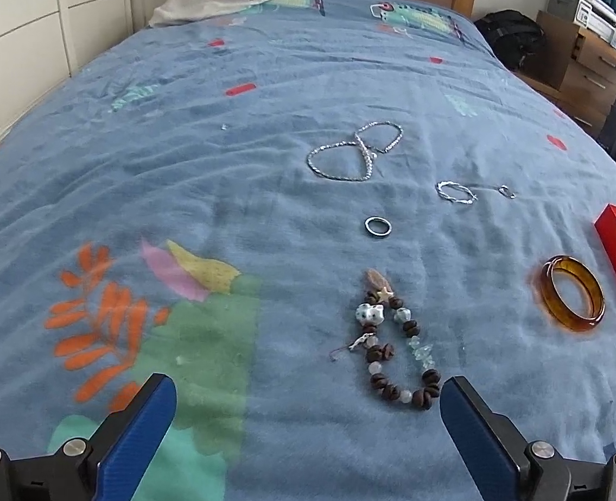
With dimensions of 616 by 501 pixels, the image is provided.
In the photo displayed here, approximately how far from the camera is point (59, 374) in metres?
0.167

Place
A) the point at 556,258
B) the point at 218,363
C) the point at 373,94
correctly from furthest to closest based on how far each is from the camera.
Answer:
1. the point at 373,94
2. the point at 556,258
3. the point at 218,363

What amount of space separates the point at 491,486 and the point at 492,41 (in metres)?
1.839

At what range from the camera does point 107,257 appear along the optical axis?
0.230m

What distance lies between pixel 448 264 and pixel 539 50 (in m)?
1.842

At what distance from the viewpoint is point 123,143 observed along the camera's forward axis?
33.5 cm

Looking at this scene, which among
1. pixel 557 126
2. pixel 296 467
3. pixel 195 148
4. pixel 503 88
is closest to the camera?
pixel 296 467

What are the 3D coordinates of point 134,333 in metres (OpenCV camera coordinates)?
(-0.113, 0.052, 0.192)

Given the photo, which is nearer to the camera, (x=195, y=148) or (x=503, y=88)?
(x=195, y=148)

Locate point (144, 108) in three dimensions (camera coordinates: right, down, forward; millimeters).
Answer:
(-230, -206, 404)

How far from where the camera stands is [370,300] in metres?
0.217

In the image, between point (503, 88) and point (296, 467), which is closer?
point (296, 467)

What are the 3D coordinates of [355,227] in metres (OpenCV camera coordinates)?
(0.037, -0.018, 0.262)

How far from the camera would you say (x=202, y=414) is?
16.3 centimetres

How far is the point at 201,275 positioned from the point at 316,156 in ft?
0.549

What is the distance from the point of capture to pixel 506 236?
0.265m

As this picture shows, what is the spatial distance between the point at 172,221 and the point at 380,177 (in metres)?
0.188

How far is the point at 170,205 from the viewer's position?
266mm

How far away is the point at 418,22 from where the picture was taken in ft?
3.434

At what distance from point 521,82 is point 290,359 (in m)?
1.081

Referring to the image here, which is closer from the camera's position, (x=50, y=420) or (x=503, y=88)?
(x=50, y=420)

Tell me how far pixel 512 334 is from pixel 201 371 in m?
0.214

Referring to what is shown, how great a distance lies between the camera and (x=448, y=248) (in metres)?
0.255
